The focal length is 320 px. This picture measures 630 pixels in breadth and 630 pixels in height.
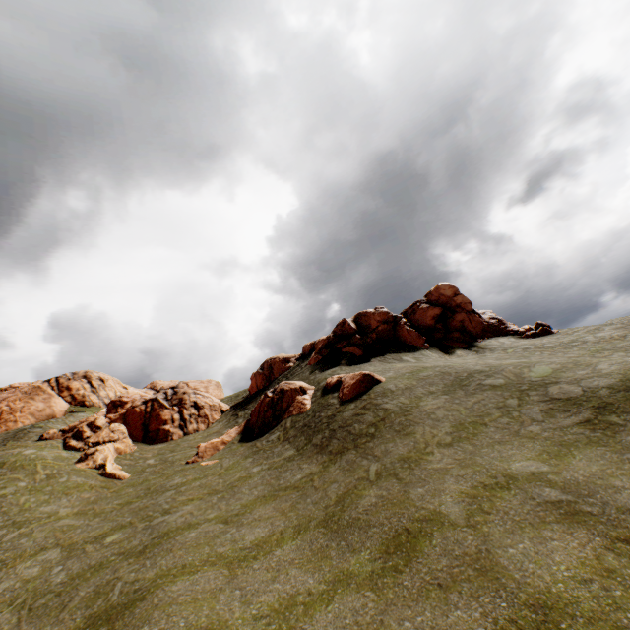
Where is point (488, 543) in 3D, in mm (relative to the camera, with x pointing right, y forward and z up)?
(4199, 7613, -5532)

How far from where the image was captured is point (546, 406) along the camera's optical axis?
44.7ft

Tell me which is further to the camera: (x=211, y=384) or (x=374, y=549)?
(x=211, y=384)

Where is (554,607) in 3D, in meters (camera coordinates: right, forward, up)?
(4.46, 5.86, -5.44)

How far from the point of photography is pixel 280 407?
78.1 ft

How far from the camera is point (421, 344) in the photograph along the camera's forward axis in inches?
1172

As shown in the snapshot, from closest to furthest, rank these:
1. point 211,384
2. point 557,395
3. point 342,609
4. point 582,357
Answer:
point 342,609 → point 557,395 → point 582,357 → point 211,384

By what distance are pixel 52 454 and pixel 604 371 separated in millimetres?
34166

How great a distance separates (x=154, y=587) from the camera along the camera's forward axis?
28.6ft

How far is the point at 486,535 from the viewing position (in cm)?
785

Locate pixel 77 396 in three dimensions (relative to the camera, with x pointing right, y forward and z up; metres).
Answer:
(-39.79, 52.72, -13.59)

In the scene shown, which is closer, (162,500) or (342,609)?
(342,609)

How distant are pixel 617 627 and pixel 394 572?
400cm

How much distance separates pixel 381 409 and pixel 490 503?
7973 mm

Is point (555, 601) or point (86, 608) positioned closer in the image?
point (555, 601)

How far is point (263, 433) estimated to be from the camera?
73.8 ft

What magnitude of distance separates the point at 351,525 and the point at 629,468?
8302 millimetres

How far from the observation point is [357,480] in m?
12.1

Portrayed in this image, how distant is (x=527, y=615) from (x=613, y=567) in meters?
2.29

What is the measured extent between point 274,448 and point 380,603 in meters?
12.9

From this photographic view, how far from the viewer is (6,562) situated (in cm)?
1261

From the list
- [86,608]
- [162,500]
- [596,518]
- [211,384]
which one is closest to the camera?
[596,518]

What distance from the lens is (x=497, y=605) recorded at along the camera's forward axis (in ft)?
20.1
